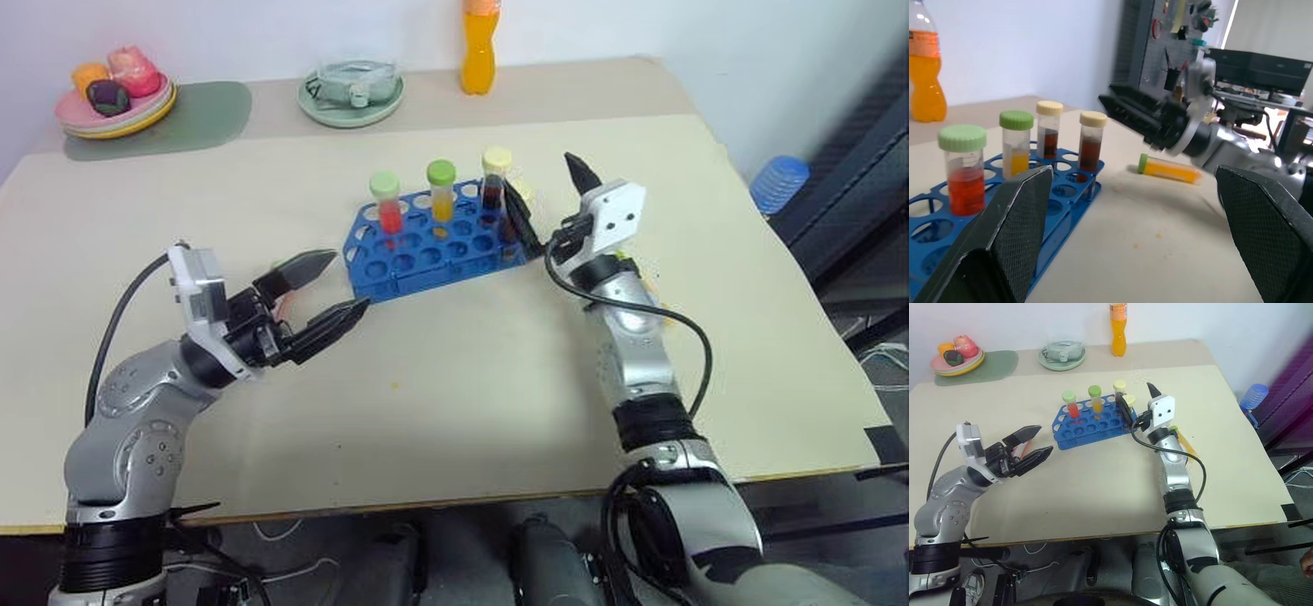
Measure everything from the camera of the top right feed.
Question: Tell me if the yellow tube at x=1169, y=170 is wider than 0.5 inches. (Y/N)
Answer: Y

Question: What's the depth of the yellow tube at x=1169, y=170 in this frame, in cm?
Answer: 43.9

